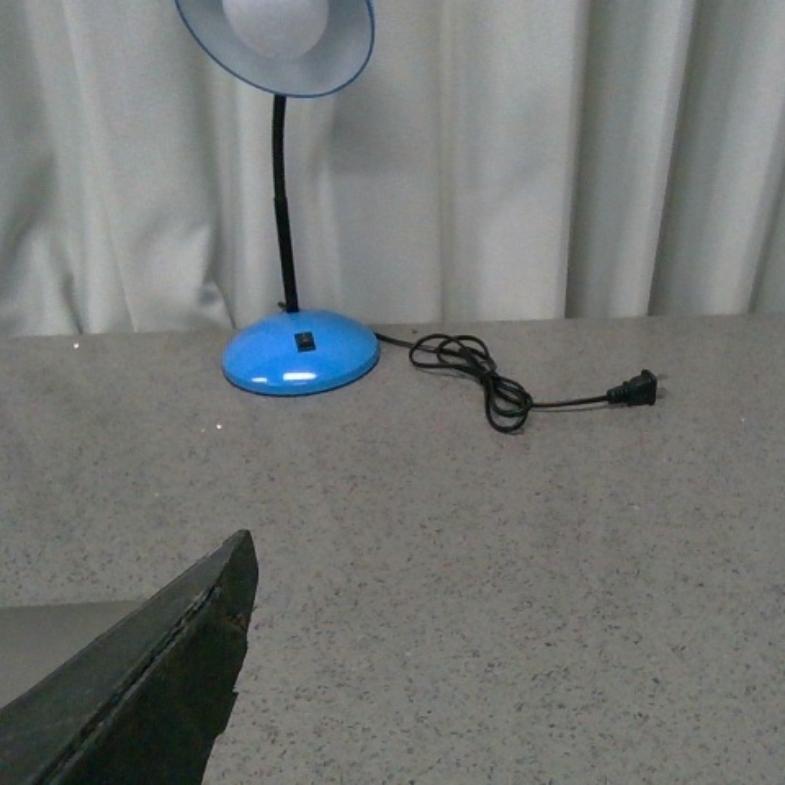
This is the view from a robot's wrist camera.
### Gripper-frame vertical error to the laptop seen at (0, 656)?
down: 0.194 metres

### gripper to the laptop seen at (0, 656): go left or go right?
left

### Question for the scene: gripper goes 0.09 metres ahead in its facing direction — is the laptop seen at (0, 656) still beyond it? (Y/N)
Y

